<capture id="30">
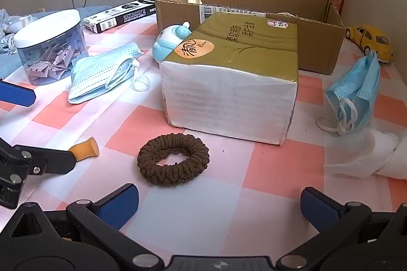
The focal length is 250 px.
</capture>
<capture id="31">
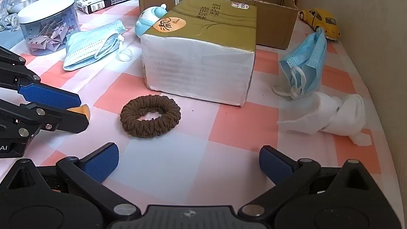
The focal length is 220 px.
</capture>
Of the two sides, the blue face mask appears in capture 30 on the right.
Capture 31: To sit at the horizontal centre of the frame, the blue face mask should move left.
